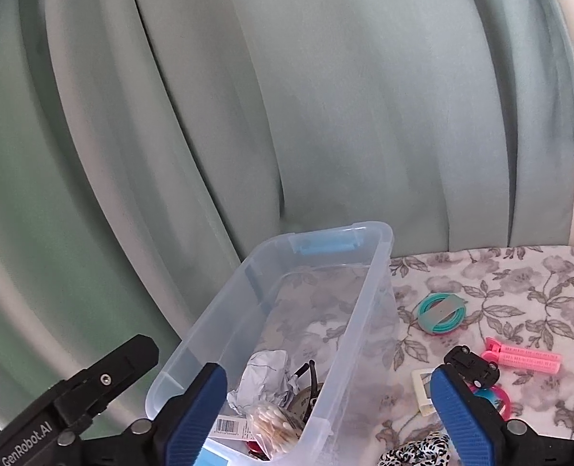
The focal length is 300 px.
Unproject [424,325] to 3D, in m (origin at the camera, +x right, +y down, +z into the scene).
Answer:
(0.185, 0.122, 0.351)

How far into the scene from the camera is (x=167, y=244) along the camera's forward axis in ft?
1.428

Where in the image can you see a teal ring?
(440, 313)

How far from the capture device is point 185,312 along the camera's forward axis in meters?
0.420

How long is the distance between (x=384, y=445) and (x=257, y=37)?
21.10 inches

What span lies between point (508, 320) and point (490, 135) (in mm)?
254

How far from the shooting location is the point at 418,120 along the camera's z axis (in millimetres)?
360

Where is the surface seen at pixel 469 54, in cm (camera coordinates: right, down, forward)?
(20.3, -23.0, 25.5)

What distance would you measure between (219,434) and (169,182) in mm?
346

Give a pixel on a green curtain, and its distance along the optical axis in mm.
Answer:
(320, 114), 384 mm

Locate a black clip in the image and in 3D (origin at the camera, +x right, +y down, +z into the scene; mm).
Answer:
[471, 366], at (208, 146, 259)

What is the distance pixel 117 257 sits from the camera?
40.2 cm

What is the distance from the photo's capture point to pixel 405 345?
0.356 metres

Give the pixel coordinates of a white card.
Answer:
[422, 389]

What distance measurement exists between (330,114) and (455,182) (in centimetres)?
20.3

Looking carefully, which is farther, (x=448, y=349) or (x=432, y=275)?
(x=432, y=275)

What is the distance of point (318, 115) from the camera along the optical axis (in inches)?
15.16

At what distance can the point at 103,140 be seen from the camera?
1.096ft

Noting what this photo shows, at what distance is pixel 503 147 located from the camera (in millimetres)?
306

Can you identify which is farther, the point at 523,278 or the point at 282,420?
the point at 523,278

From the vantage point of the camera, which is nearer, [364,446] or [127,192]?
[364,446]
